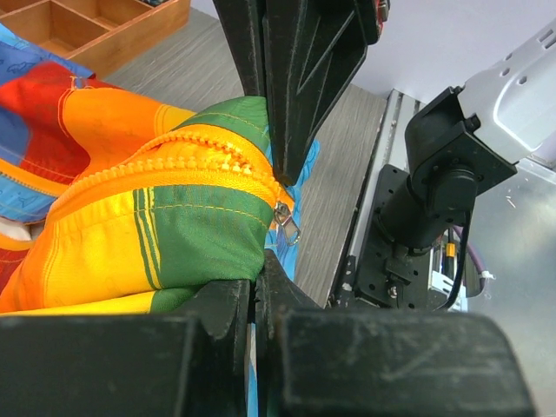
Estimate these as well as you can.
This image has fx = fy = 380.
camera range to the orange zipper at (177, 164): 4.5 in
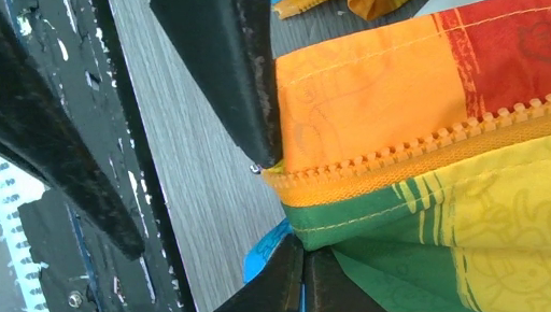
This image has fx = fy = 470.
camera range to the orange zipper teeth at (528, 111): 3.9 in
